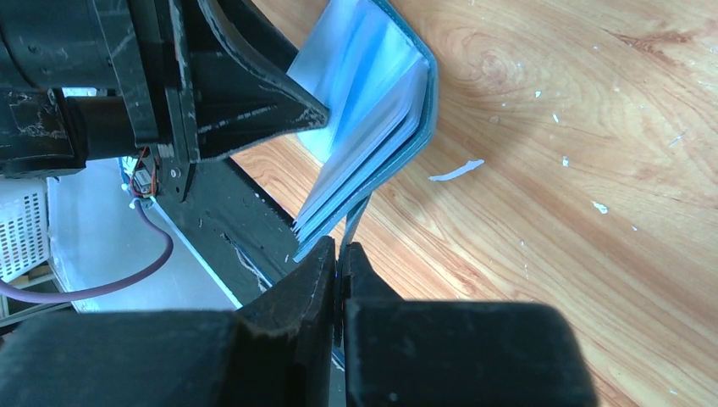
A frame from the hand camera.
1. What is the depth separation between point (x=363, y=328) and point (x=203, y=85), the farther of the two, in cm?
Point (x=203, y=85) is farther by 13.4 cm.
2. What is the depth separation between point (x=369, y=161) and point (x=608, y=353), the farther of the two, in cm?
Point (x=608, y=353) is farther by 3.0 cm.
3. What is the depth separation between point (x=634, y=26) and point (x=510, y=123), the farther of the two, in cm?
Point (x=510, y=123) is farther by 3.6 cm.
4. How far is point (x=588, y=159) from where the picture was taken, in cm?
Estimated at 16.6 cm.
5. Please compute the straight-line distance between point (x=588, y=159) and point (x=369, y=161). Answer in cm.
About 10.3 cm, straight-line.
